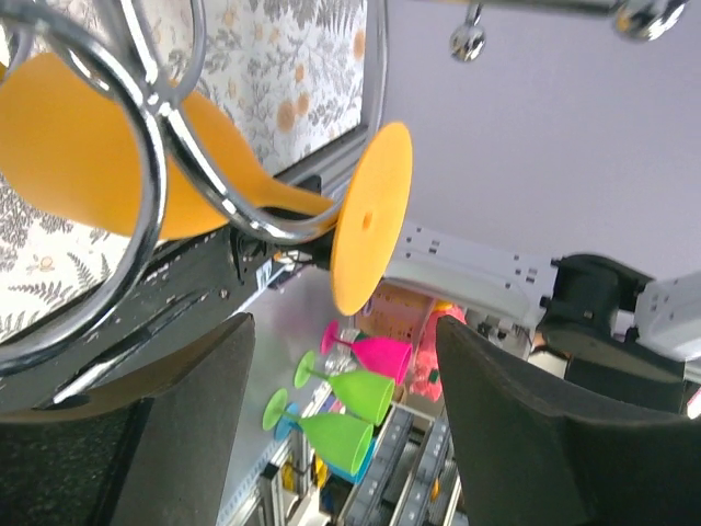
The camera sees the spot at pixel (303, 229) at a depth of 4.7 inches.
From the lens, the spot at pixel (532, 404) is about 2.9 inches away.
The range from the camera to the spot at pixel (360, 251) is 6.5 inches.
